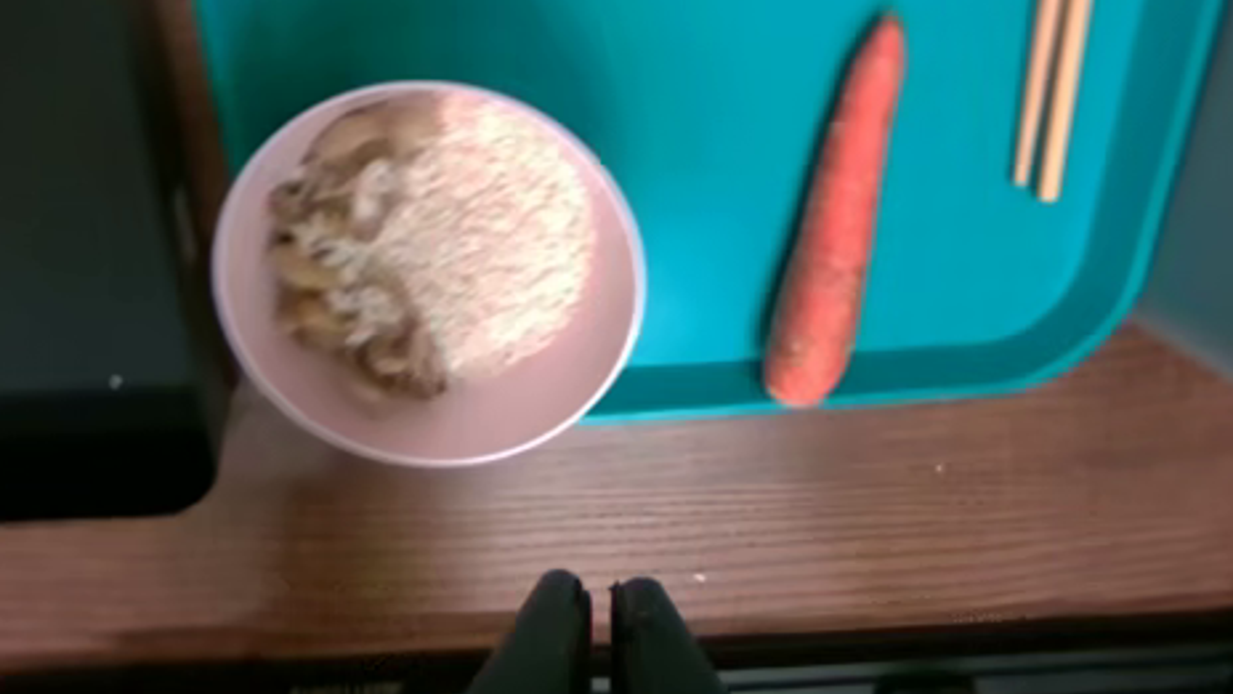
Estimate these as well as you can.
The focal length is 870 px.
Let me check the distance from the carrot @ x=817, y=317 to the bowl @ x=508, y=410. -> 10.5cm
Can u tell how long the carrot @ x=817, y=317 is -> 12.3cm
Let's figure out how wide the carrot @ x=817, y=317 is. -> 2.1cm
